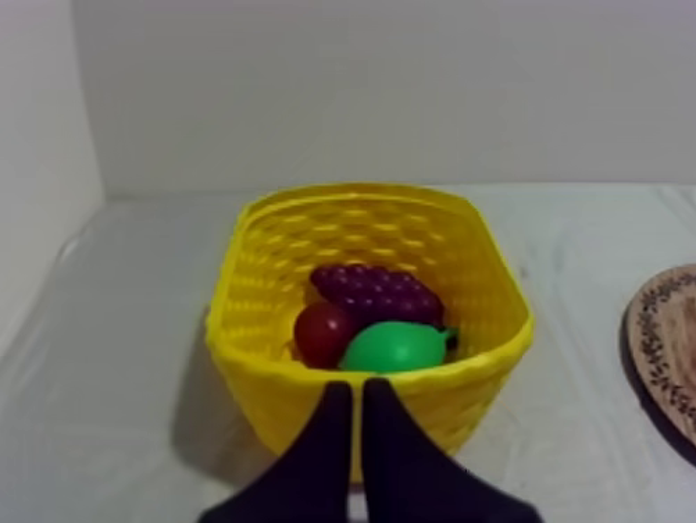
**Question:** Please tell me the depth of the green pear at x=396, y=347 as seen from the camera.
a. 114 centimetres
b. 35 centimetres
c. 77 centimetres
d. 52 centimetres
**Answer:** b

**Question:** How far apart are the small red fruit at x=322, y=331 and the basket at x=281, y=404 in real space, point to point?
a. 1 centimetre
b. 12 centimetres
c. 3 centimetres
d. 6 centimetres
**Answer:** b

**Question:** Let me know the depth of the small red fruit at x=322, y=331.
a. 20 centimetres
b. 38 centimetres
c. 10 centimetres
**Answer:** b

